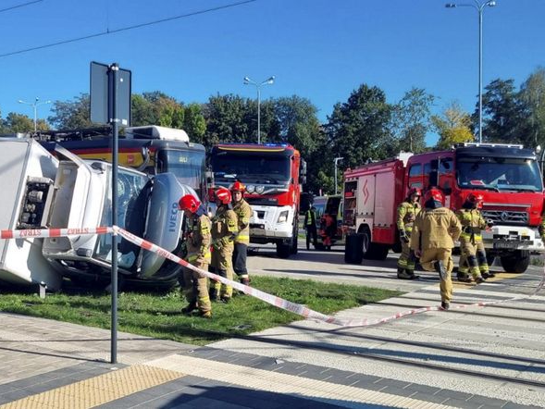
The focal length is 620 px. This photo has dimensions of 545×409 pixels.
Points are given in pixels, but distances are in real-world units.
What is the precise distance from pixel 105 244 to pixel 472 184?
8.66 m

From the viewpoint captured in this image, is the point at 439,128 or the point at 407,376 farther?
the point at 439,128

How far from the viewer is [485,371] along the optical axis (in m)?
5.94

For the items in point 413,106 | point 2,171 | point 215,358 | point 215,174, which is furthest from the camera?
point 413,106

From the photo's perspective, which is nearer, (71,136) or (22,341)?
(22,341)

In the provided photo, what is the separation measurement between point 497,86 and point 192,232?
69605mm

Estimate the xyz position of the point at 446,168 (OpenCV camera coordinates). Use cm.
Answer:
(411, -84, 1466)

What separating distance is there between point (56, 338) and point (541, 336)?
5.75 m

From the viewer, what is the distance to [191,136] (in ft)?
243

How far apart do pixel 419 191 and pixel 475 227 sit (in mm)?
2368

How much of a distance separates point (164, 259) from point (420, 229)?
397cm

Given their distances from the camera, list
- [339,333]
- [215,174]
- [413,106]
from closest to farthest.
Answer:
[339,333] < [215,174] < [413,106]

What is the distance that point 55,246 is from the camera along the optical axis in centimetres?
924

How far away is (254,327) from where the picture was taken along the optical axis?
304 inches

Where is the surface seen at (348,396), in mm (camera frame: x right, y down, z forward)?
(624, 1580, 5115)

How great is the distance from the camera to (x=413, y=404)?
488 cm

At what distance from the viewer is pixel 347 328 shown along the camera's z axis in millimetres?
7844

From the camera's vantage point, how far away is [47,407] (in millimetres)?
4811

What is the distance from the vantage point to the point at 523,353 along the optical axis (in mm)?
6701

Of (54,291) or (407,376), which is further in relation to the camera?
(54,291)

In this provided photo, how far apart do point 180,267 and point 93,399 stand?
4673 mm

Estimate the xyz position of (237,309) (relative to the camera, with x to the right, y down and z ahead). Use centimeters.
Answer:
(-51, 152, 898)

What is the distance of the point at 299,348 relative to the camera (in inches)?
267
